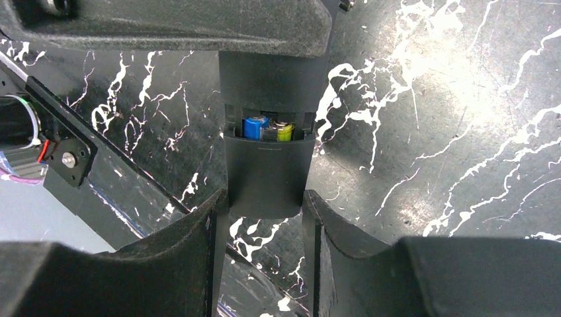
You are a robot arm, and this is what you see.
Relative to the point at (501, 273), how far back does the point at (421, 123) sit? 18.7 cm
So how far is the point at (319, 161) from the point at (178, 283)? 19.8 cm
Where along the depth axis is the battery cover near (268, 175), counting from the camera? 13.1 cm
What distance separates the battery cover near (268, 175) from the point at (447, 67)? 16.3 cm
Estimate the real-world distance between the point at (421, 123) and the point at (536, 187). 9.1 cm
